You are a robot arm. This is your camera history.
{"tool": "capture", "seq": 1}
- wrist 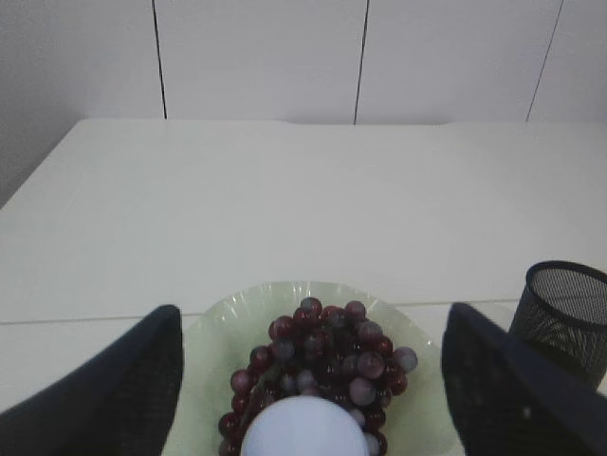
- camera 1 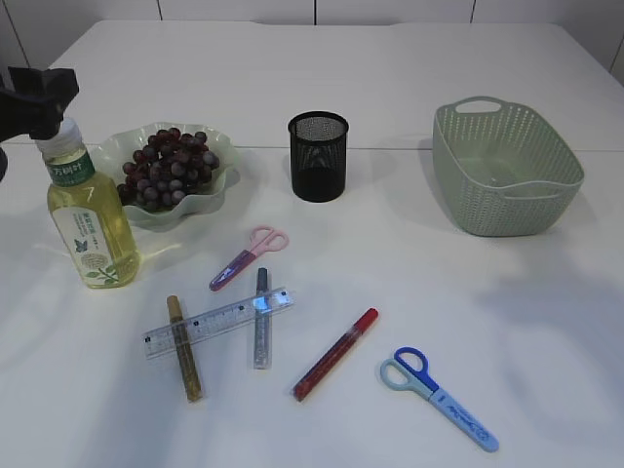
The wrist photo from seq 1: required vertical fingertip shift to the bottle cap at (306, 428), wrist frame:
Down 4 centimetres.
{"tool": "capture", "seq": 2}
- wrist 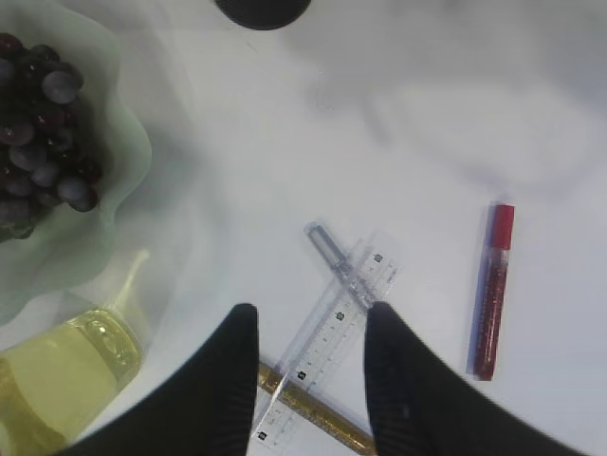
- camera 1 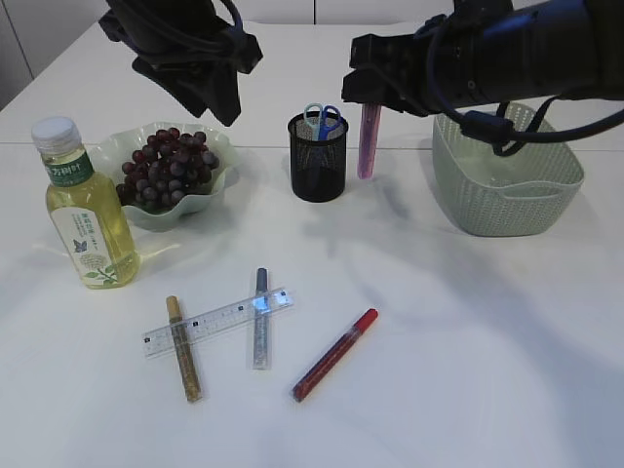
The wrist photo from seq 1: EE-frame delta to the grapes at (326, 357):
Right 1 centimetre, down 16 centimetres, forward 19 centimetres.
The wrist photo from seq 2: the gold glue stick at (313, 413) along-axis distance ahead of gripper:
16 centimetres.
